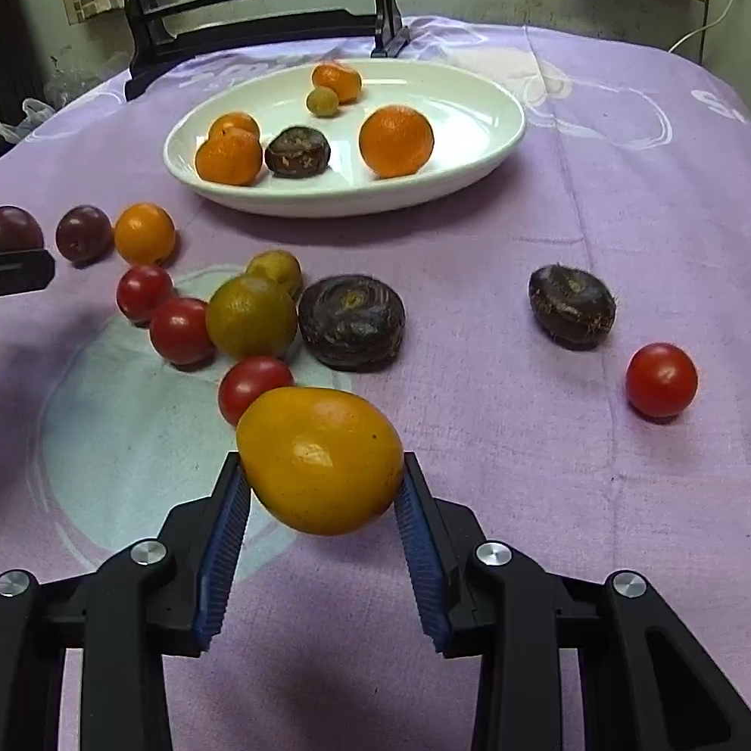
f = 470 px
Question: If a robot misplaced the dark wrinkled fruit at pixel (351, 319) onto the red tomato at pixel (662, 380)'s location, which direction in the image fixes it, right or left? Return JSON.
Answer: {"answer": "left"}

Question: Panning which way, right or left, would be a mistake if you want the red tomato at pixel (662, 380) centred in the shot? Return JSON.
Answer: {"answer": "left"}

